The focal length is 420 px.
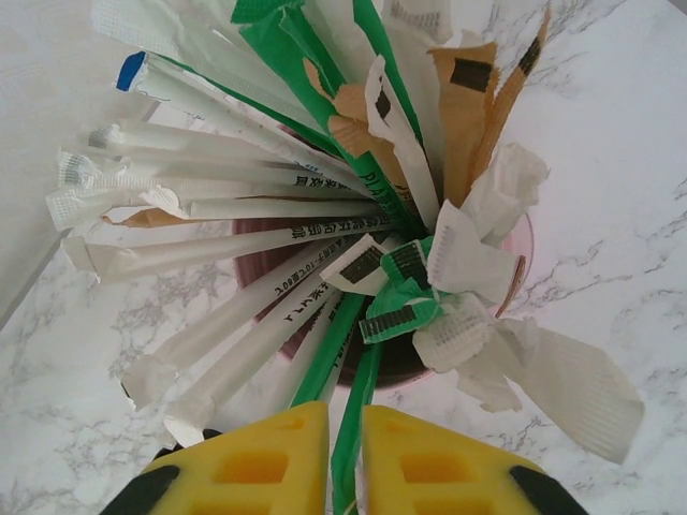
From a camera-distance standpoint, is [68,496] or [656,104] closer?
[656,104]

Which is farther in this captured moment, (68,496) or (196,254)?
(68,496)

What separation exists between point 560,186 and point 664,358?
0.369 ft

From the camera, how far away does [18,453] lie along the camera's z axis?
55.4 cm

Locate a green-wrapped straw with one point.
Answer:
(349,429)

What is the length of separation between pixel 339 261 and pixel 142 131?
0.08m

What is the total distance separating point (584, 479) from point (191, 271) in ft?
1.13

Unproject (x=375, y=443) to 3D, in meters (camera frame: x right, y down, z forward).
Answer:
(0.005, 0.031, 0.071)

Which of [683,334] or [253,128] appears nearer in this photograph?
[253,128]

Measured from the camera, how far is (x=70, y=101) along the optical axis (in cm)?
38.4

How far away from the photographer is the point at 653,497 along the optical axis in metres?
0.24

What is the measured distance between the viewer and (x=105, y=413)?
0.47 m

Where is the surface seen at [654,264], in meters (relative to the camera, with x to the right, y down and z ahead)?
(0.174, 0.002, 0.234)

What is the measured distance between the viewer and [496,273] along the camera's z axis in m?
0.09

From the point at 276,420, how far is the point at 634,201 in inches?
9.67

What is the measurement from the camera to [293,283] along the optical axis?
16.5 cm

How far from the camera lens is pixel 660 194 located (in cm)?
23.1

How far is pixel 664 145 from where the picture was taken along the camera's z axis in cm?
23.0
